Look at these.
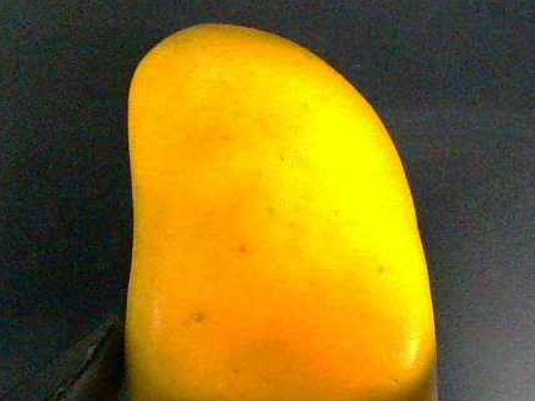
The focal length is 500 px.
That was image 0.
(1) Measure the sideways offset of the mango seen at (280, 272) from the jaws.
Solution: Left: 0.8 cm
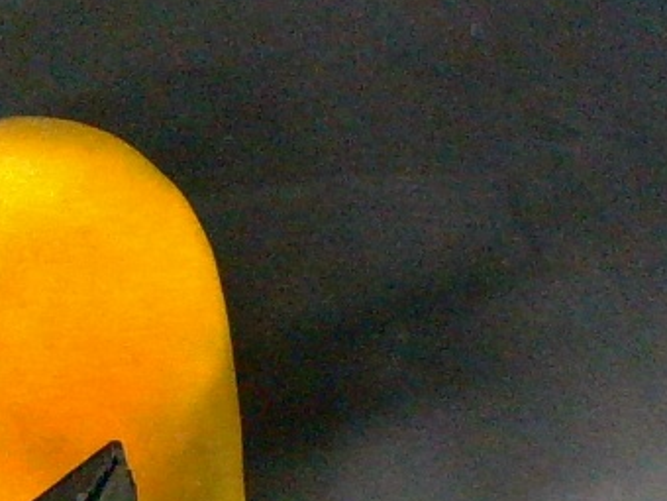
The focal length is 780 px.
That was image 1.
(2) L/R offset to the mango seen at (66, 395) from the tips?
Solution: Left: 6.0 cm
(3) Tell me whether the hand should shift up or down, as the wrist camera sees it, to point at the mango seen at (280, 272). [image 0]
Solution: Up
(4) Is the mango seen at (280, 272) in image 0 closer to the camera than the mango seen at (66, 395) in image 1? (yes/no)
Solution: Yes
